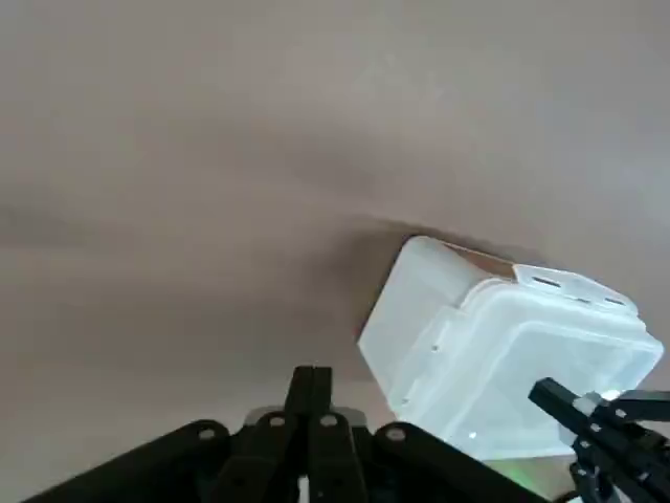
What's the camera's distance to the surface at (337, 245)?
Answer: 0.352 m
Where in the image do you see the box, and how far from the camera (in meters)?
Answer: (492, 346), 0.277 m
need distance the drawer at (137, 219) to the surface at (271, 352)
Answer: No drawer visible
